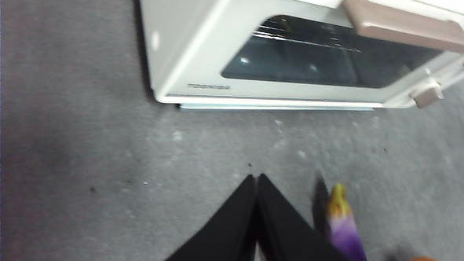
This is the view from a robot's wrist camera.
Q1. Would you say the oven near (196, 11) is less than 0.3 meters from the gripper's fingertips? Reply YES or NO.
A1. YES

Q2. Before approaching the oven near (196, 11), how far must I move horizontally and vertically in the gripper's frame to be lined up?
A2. 0.041 meters left, 0.042 meters up

